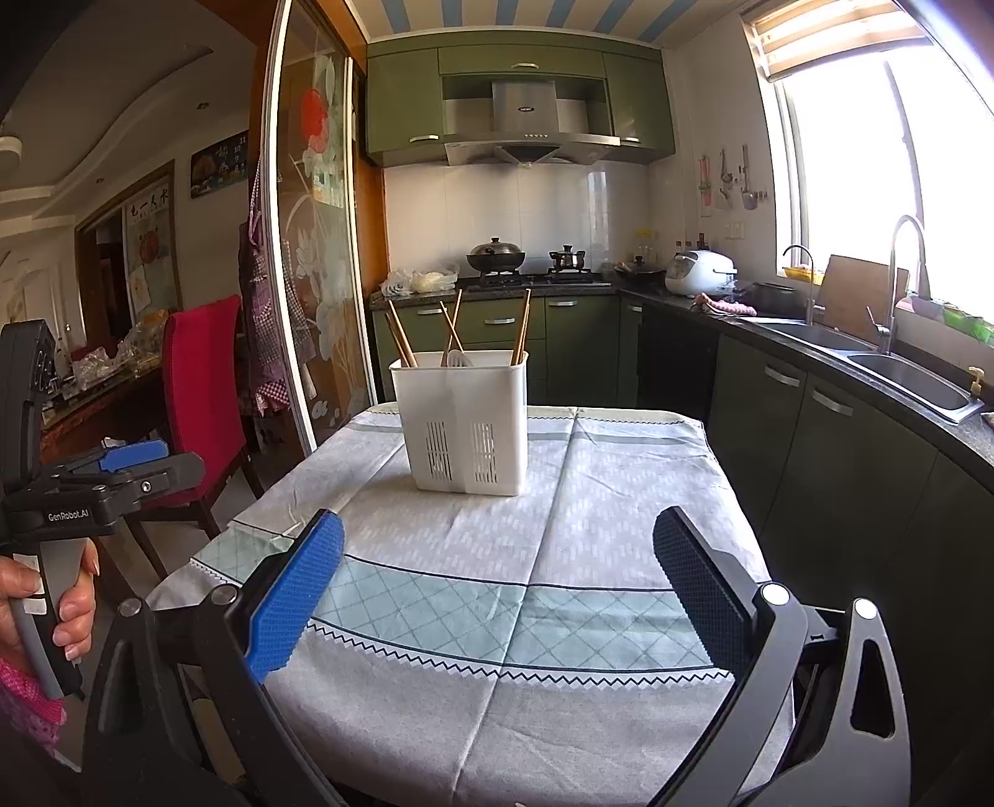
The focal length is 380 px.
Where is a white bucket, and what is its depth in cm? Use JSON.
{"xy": [464, 418], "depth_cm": 40.2}
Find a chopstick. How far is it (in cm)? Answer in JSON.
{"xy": [398, 337], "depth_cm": 42.3}
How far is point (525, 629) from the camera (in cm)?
26.6
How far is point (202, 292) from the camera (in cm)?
216.3
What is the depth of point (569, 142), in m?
1.599
